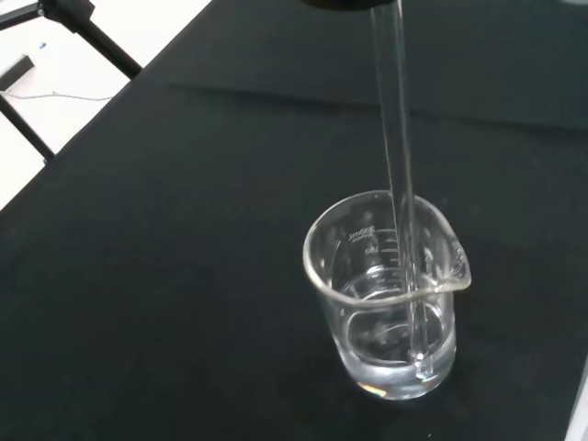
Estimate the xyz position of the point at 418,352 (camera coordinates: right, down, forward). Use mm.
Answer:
(58, 63, 270)

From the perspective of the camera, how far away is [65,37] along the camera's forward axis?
2.361 meters

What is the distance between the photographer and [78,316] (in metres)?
0.397

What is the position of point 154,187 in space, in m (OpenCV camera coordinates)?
(-0.119, -0.028, 0.472)

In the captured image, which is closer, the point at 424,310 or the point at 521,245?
the point at 424,310

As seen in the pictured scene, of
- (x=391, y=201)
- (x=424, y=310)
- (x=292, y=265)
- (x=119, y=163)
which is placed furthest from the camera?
(x=119, y=163)

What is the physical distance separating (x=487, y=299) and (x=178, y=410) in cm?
19.4

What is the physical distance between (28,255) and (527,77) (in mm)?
426

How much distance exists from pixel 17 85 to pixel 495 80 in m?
2.135

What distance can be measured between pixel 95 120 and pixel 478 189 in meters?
0.375

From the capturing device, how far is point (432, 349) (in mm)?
276

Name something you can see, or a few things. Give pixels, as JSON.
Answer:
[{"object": "small clear glass beaker", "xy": [386, 294]}, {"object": "glass rod", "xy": [398, 155]}]

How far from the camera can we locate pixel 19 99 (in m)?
2.091

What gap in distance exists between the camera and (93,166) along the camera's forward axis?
509 mm

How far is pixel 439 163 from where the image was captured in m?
0.416

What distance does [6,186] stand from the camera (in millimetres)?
1809

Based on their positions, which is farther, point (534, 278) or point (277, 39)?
point (277, 39)

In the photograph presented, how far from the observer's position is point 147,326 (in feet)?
1.239
